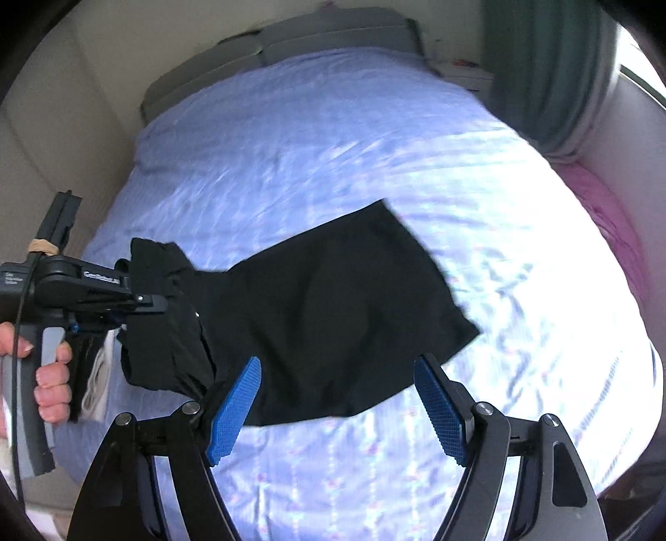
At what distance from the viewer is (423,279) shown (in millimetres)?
346

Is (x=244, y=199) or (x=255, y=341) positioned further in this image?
(x=244, y=199)

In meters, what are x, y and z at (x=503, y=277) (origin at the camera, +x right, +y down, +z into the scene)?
(0.253, -0.013, 0.327)

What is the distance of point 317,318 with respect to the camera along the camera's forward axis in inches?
13.43

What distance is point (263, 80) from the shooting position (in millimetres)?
937

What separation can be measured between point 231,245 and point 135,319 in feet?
0.94

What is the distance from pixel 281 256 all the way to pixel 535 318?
0.40 m

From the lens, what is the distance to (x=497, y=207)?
38.9cm

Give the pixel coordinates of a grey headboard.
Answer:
(325,37)

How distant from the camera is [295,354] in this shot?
1.059 ft

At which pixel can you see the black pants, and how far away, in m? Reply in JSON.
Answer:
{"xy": [333, 308], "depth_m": 0.345}

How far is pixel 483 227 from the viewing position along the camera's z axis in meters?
0.37

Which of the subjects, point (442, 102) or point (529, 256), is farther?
point (442, 102)

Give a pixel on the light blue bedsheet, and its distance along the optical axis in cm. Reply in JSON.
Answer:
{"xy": [333, 146], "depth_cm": 55.9}

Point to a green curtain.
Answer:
[545,70]

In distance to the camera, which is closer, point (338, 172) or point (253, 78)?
point (338, 172)

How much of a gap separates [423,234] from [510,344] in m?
0.21

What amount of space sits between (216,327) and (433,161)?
52.3cm

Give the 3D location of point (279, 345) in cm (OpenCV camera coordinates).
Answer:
(-7.3, 8.0, 33.2)

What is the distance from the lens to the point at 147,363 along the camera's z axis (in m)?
0.18

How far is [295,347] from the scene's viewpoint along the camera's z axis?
12.86 inches
